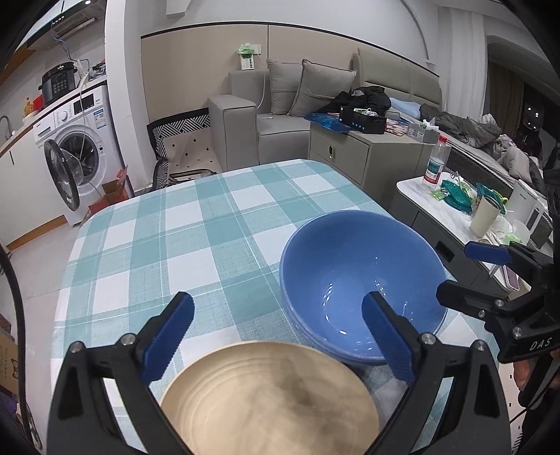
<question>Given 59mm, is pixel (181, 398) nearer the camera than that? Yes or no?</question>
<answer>No</answer>
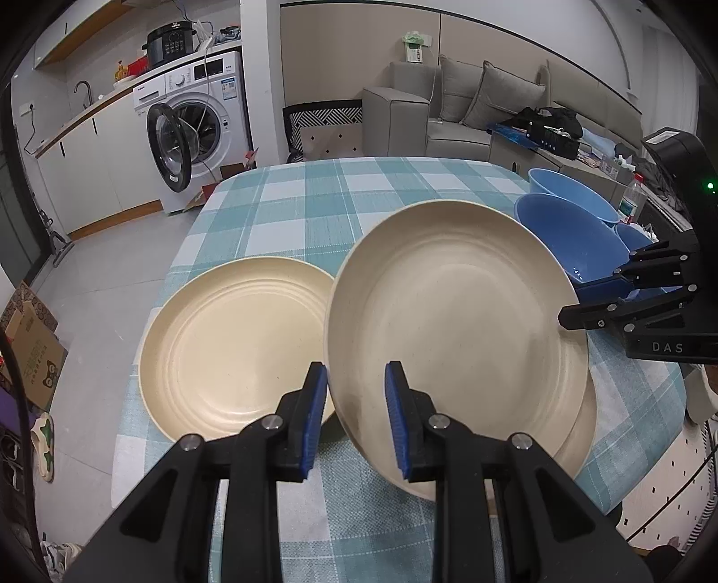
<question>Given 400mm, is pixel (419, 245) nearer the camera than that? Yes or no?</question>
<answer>Yes</answer>
